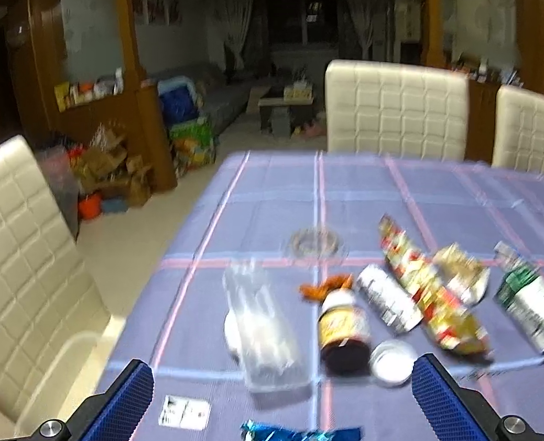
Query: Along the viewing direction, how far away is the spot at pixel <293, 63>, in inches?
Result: 219.5 inches.
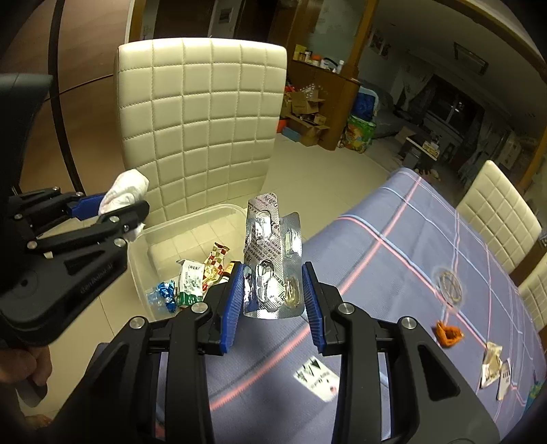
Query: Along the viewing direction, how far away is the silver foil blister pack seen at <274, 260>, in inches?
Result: 4.4 inches.
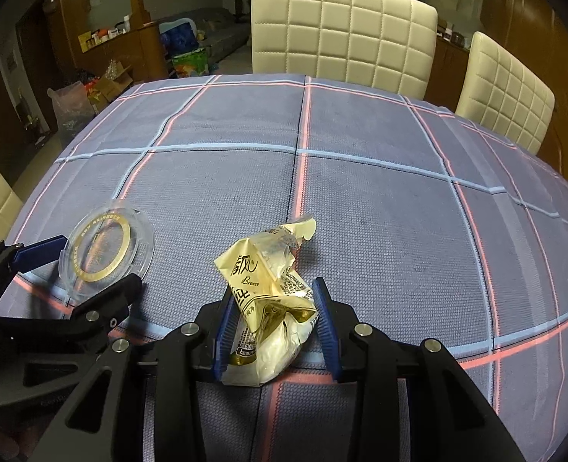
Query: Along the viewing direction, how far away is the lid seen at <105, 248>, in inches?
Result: 5.4 inches.
